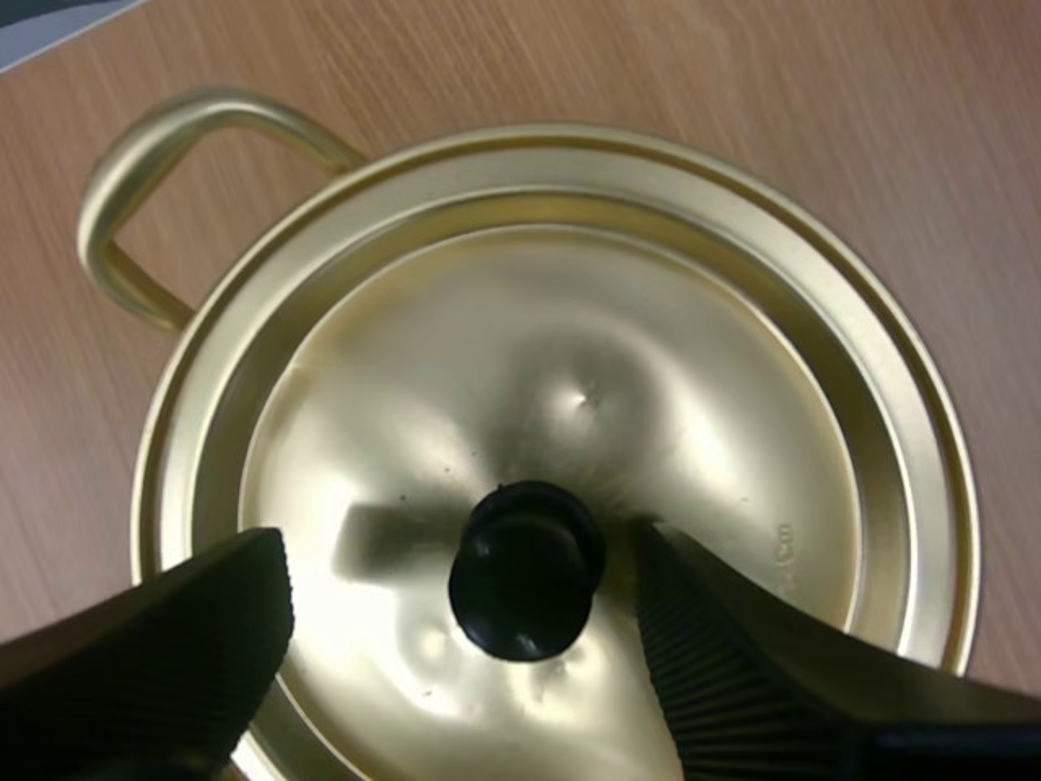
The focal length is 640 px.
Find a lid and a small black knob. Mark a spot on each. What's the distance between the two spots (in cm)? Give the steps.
Lid: pixel (588, 309), depth: about 13.3 cm
Small black knob: pixel (529, 560), depth: about 11.4 cm
Gap in the image plane: about 4.9 cm
Depth gap = 13.3 - 11.4 = 1.9 cm
Straight-line distance = sqrt(gap in the image plane^2 + depth gap^2) = sqrt(4.9^2 + 1.9^2) = 5.3 cm
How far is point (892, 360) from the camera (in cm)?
11.9
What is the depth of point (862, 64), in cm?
18.4
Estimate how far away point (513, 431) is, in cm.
13.8
